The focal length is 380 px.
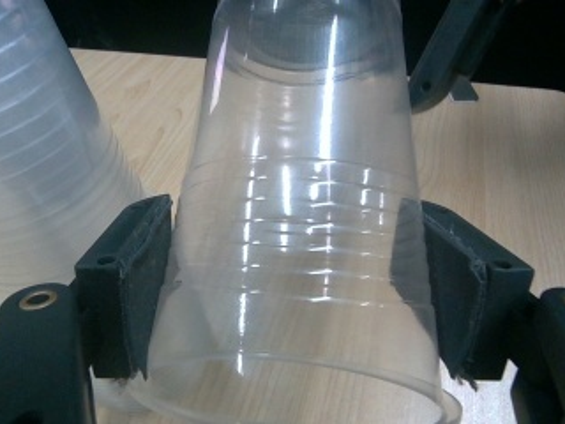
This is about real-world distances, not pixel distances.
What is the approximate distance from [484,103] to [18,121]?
14.60 inches

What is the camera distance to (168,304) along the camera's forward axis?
8.0 centimetres

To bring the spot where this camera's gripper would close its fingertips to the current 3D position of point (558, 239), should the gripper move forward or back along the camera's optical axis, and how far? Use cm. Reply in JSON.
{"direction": "forward", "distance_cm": 13.8}

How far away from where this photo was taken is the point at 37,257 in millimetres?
104

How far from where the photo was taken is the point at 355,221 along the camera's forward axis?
79 millimetres

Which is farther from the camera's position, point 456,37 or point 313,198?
point 456,37

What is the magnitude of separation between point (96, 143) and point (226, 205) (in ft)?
0.171

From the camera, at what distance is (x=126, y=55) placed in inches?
18.28

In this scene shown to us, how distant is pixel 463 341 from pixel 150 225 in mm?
68

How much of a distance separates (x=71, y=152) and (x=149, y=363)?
0.059 metres

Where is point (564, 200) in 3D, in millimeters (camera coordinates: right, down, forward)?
(189, -8, 274)

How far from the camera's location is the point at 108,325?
0.069m

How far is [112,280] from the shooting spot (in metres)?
0.066

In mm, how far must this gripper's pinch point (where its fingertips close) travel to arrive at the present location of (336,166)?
38

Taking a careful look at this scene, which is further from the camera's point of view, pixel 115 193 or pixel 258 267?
pixel 115 193

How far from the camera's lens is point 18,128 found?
8.4 centimetres

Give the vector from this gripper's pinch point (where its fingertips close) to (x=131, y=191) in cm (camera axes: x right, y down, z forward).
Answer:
(-4.8, -1.4, 0.6)

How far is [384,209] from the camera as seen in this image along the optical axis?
3.22 inches

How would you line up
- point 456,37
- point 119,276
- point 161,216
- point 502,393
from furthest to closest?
point 502,393 → point 456,37 → point 161,216 → point 119,276

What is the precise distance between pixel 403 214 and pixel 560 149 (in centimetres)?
29.8

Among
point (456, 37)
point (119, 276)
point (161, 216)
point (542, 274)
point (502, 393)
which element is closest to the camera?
point (119, 276)

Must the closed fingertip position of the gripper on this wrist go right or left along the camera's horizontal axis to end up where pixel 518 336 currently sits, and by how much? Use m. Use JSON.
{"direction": "right", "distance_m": 0.042}

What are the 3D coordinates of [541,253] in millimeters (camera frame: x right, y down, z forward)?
(156, 25, 245)

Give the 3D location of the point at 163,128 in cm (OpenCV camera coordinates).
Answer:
(-11.2, -7.9, 35.1)

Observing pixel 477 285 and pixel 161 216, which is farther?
pixel 161 216

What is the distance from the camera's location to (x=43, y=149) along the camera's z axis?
3.58 inches
